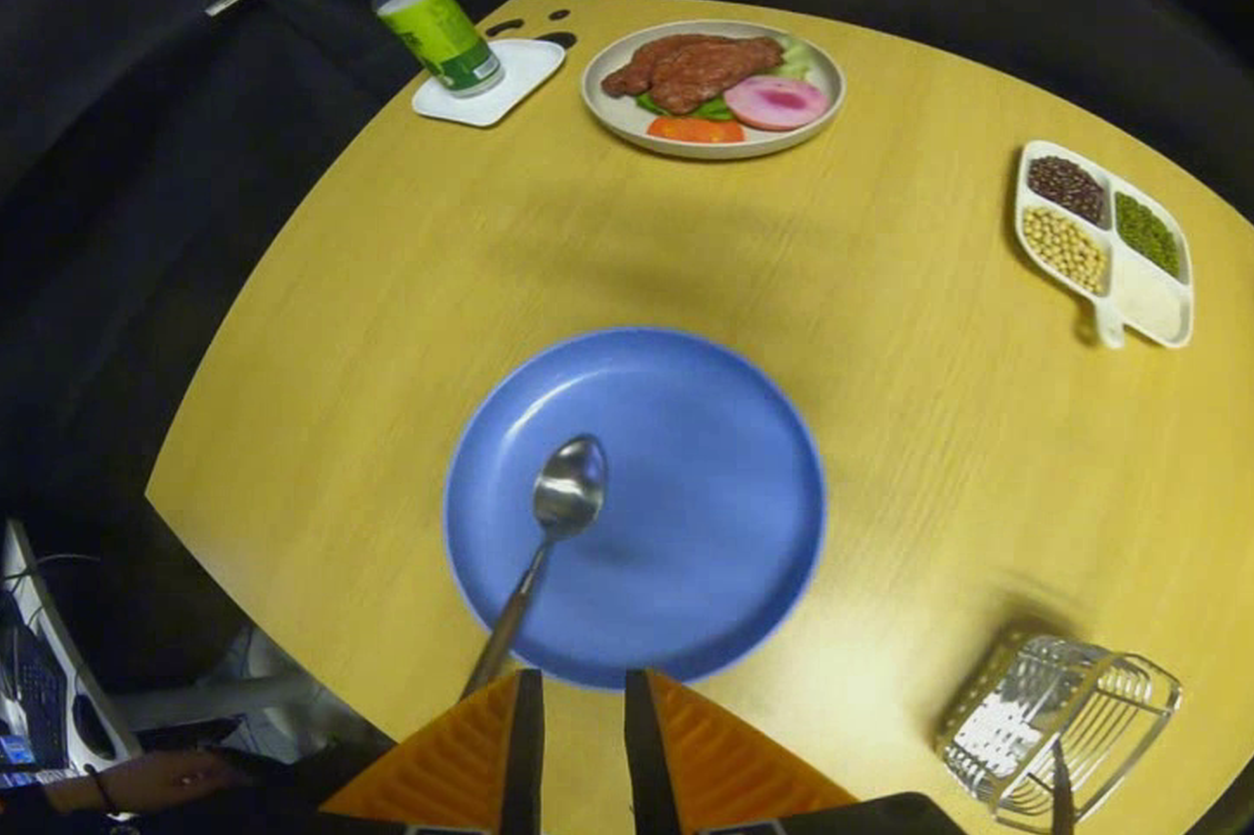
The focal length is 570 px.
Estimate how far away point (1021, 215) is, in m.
0.259
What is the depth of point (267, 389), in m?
0.422
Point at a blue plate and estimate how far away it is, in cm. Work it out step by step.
Position in the image: (727, 422)
Endpoints: (443, 508), (825, 508)
Span in pixels = 825 - 443 = 382 px
Physical span ≈ 20.8 cm
Distance = focal length × physical span / span in pixels = 570 × 20.8 / 382 = 31.0 cm
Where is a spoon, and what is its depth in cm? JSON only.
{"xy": [552, 528], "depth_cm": 31.7}
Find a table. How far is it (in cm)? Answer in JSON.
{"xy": [919, 336], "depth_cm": 28.6}
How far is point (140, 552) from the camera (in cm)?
88.0
